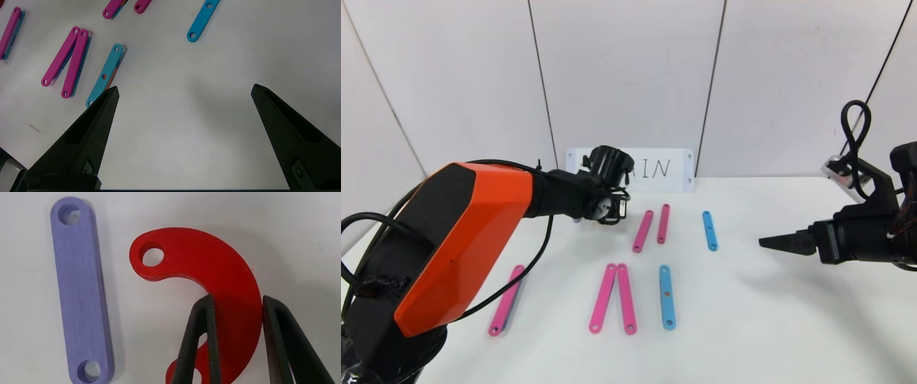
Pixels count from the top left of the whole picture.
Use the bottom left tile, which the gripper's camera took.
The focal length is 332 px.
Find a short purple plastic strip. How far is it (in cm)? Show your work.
Location: (81, 293)
Edges: (59, 296), (104, 290)
Size in the image = √((104 − 59)² + (296 − 290)²) = 45 px
Physical size ≈ 2.0 cm
Depth = focal length × physical size / size in the image = 332 × 2.0 / 45 = 14.8 cm
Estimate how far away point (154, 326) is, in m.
0.15
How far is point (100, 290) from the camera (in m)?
0.15
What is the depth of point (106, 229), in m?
0.16
